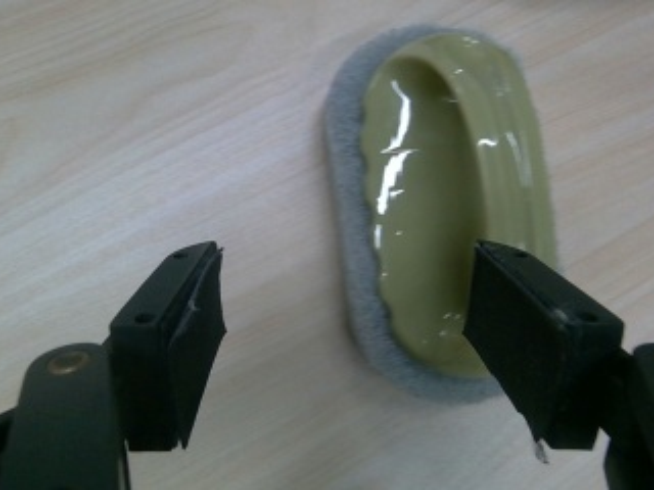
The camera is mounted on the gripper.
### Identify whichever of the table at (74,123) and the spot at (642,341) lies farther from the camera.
the spot at (642,341)

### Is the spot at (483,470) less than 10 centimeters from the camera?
no

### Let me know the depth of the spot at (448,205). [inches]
5.7 inches

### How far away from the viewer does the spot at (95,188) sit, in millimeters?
158 millimeters

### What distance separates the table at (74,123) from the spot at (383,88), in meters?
0.113 meters

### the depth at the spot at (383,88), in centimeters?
15.1 centimeters

